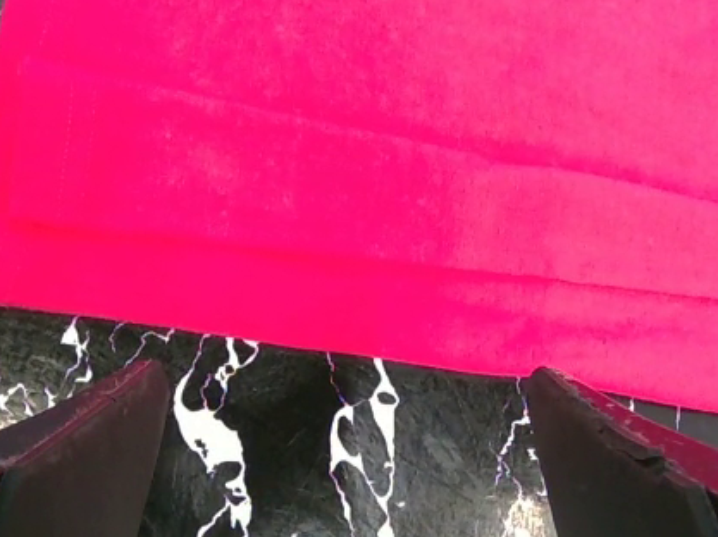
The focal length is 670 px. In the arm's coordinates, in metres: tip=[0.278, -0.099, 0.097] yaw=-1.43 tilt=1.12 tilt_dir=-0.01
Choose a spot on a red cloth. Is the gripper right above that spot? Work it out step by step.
Red cloth: pixel (512, 128)
Going straight down, the gripper lands at: (273, 412)
Error right in the picture ≈ 0.095 m
Error up in the picture ≈ 0.120 m
Picture right, in the arm's axes = (cos(yaw), sin(yaw)) = (cos(-1.43), sin(-1.43)) = (0.140, -0.990)
Picture up, in the arm's axes = (-sin(yaw), cos(yaw)) = (0.990, 0.140)
Move = error right × picture right + error up × picture up = 0.095 × (0.140, -0.990) + 0.120 × (0.990, 0.140) = (0.132, -0.077) m
Goal = tip + move = (0.278, -0.099) + (0.132, -0.077) = (0.410, -0.176) m
Length of the move = √(0.132² + (-0.077)²) = 0.153 m
Lined up (within 0.02 m)? 0.153 ≥ 0.02, so no
